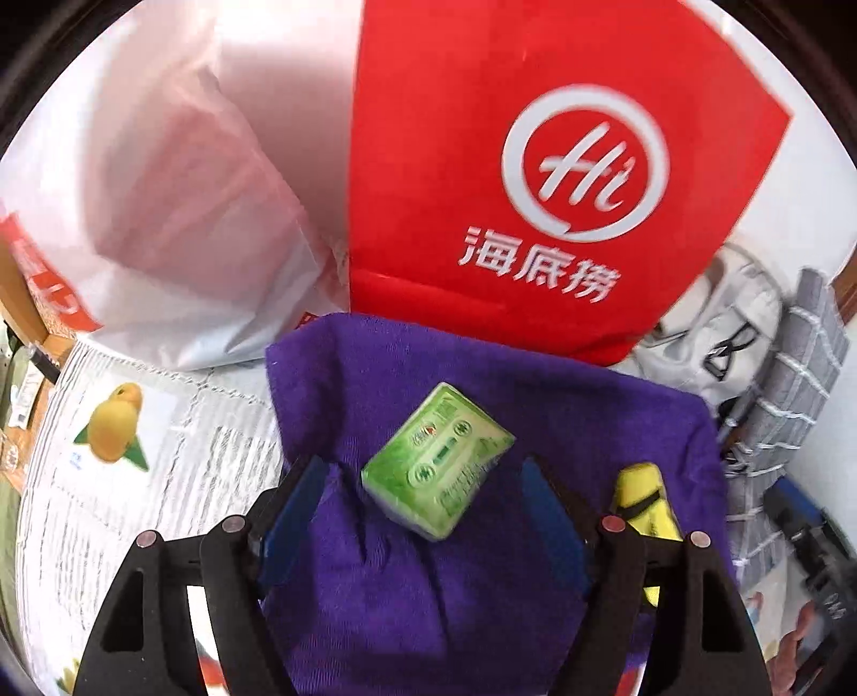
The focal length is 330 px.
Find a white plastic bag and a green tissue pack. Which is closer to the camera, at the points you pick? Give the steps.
White plastic bag: pixel (188, 214), depth ≈ 10.4 cm
Green tissue pack: pixel (437, 466), depth ≈ 15.9 cm
Comparison: 10.4 < 15.9
Answer: white plastic bag
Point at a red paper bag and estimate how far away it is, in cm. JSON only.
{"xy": [536, 161], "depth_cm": 12.2}
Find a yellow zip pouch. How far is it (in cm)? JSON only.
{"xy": [646, 498], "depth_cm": 17.0}
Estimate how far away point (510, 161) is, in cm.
12.4
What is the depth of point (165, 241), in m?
0.099
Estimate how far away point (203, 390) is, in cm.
18.8
